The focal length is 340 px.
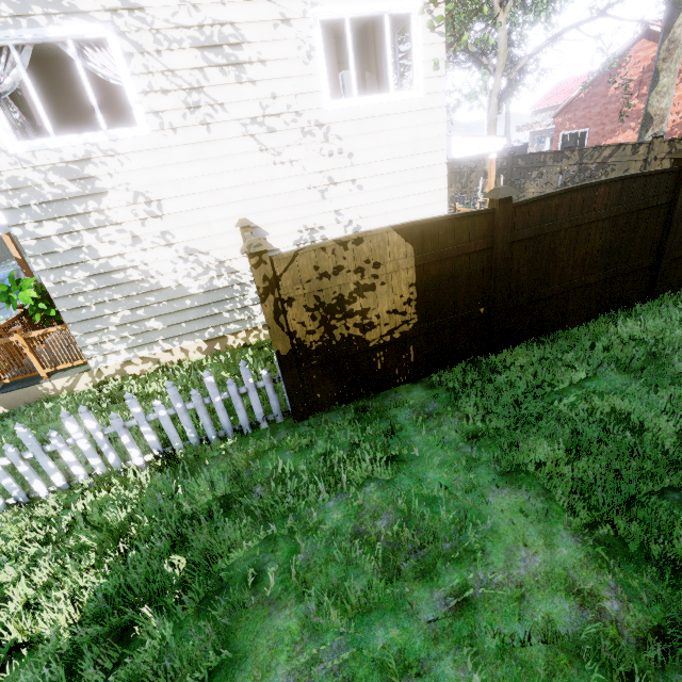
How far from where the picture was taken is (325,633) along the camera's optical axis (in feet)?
8.60

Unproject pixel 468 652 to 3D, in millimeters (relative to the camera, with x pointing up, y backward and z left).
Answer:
(-2187, -2393, -893)

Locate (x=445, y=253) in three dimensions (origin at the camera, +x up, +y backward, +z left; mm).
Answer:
(1185, -4598, -1415)

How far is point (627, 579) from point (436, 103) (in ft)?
25.3

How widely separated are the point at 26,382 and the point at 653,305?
1200cm

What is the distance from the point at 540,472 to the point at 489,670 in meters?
1.88

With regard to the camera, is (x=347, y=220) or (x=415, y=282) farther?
(x=347, y=220)

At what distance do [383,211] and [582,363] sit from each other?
464cm

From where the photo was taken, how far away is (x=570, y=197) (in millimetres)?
4879

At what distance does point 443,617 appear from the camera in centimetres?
259

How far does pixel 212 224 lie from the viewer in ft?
20.9

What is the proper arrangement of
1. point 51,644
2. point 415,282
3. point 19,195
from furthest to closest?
point 19,195 > point 415,282 > point 51,644

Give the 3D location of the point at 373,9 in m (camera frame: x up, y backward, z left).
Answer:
(5.67, -5.82, -0.55)

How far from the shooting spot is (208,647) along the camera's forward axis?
8.39ft

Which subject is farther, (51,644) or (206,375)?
(206,375)

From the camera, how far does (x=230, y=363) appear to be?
6.64m

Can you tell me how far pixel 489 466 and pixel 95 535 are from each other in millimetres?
4287

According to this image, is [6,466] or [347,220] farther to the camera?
[347,220]

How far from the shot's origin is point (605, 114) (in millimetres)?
19422

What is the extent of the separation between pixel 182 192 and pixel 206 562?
5690 millimetres

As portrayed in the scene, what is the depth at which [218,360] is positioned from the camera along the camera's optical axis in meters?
7.01

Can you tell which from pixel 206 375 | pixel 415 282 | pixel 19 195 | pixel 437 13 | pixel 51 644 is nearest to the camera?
pixel 51 644

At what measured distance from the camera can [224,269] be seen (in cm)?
673
